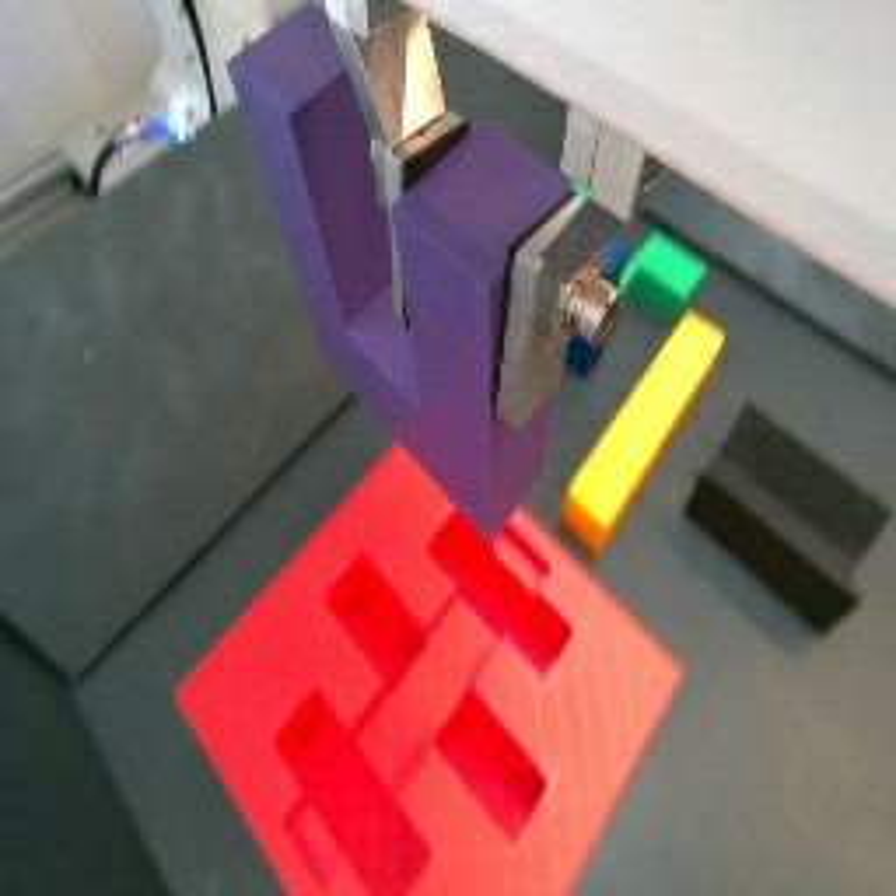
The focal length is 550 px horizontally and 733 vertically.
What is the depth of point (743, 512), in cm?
40.7
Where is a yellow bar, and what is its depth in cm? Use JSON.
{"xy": [600, 495], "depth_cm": 42.2}
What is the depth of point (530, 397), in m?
0.14
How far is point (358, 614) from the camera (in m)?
0.41
